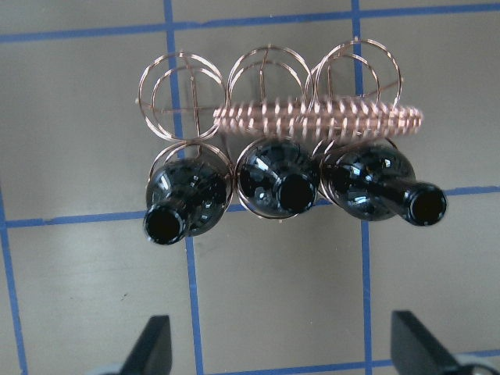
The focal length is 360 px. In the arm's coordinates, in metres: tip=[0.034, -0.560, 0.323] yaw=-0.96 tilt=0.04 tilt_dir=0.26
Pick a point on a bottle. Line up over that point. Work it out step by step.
Bottle: pixel (369, 179)
Spot straight below the gripper: (257, 218)
Error right in the picture ≈ 0.090 m
Error up in the picture ≈ 0.057 m
Picture right, in the arm's axes = (cos(yaw), sin(yaw)) = (cos(-0.96), sin(-0.96)) = (0.574, -0.819)
Picture up, in the arm's axes = (-sin(yaw), cos(yaw)) = (0.819, 0.574)
Move = error right · picture right + error up · picture up = 0.090 · (0.574, -0.819) + 0.057 · (0.819, 0.574) = (0.098, -0.041) m
New position = tip + move = (0.034, -0.560) + (0.098, -0.041) = (0.132, -0.601) m
Distance to move = √(0.098² + (-0.041)²) = 0.106 m
Lined up already (within 0.02 m)? 0.106 ≥ 0.02, so no
